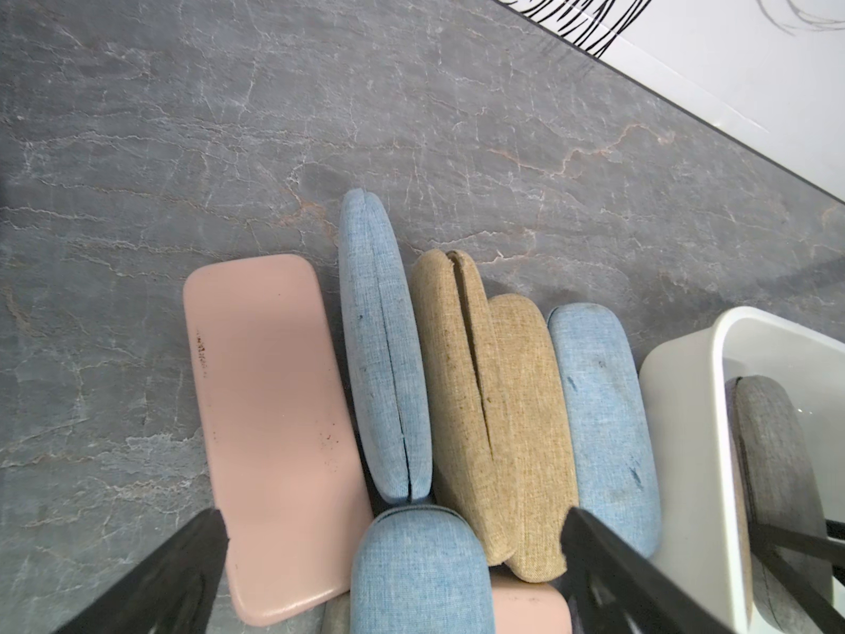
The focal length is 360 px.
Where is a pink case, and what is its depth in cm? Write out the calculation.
Pixel: (281, 445)
Opposite edges: (206, 450), (351, 425)
Apparent span = sqrt((351 - 206)^2 + (450 - 425)^2) = 147 px
True span ≈ 6.8 cm
Distance = focal length * true span / apparent span = 360 * 6.8 / 147 = 16.7 cm
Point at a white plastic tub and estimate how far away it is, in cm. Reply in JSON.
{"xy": [696, 542], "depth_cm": 21.1}
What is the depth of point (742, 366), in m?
0.30
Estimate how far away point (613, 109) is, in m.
0.38
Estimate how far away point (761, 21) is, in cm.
37.4
